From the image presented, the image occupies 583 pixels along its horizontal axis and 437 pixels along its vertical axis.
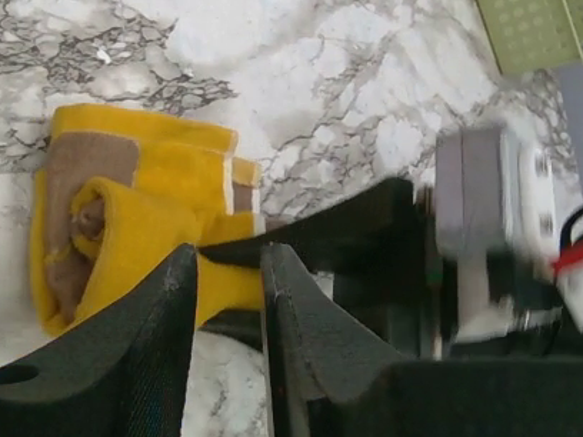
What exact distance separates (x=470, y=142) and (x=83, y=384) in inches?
6.31

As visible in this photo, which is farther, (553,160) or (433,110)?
(553,160)

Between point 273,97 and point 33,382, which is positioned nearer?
point 33,382

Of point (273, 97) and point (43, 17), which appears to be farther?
point (273, 97)

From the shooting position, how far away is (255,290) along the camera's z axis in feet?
0.972

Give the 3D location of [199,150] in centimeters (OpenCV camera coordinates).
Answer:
(-4.9, -3.6, 32.4)

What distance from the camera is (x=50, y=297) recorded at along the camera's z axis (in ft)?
0.868

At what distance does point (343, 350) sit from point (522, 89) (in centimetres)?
67.7

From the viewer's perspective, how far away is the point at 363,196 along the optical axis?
26.4 centimetres

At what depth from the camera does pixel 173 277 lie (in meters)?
0.117

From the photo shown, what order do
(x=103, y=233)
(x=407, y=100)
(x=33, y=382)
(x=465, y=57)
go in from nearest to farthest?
(x=33, y=382)
(x=103, y=233)
(x=407, y=100)
(x=465, y=57)

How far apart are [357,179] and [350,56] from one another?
0.315 ft

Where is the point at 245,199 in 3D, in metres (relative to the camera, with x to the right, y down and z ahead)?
(-0.026, -0.011, 0.341)

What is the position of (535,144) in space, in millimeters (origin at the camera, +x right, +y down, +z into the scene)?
(76, -23, 195)

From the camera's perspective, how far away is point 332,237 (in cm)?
27.1

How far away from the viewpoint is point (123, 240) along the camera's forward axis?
249 millimetres

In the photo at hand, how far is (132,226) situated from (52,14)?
4.85 inches

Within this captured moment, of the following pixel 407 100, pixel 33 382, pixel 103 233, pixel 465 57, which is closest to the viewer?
pixel 33 382

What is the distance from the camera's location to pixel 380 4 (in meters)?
0.510

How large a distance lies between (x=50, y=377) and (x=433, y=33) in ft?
1.822

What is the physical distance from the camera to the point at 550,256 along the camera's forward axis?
0.635 feet

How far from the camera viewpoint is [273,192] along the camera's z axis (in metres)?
0.393

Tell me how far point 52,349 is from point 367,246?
0.199 metres
